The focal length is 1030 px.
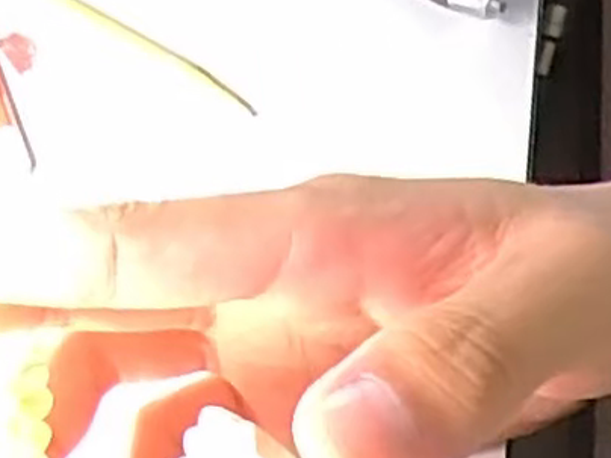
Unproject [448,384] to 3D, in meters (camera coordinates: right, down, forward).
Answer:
(0.020, 0.022, 0.148)

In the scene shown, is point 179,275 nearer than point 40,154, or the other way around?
point 179,275

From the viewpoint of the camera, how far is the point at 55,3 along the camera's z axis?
36.1 centimetres

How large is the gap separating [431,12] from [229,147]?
0.080 m

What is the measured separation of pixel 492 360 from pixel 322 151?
0.727ft

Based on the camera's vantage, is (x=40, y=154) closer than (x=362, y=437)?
No

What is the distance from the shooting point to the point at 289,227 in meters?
0.175

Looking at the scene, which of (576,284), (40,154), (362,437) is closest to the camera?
(362,437)

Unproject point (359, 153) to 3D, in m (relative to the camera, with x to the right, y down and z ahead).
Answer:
(0.019, -0.027, 0.369)

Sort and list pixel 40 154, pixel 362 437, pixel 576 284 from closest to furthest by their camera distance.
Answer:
pixel 362 437 → pixel 576 284 → pixel 40 154

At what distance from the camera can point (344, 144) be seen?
0.367m

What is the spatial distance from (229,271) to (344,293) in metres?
0.021

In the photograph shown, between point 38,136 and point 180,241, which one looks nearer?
point 180,241

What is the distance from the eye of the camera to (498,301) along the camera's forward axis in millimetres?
158

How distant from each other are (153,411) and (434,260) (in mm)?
78

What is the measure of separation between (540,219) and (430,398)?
0.159 ft

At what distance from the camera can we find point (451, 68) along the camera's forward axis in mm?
341

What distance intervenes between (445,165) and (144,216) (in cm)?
20.4

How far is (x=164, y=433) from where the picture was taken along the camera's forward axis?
0.725ft

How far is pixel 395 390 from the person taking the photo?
5.78 inches

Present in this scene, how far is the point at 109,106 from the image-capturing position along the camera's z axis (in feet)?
1.073

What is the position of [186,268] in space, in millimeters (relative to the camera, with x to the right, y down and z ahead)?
(-20, 7, 170)

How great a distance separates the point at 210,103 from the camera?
32.2 cm
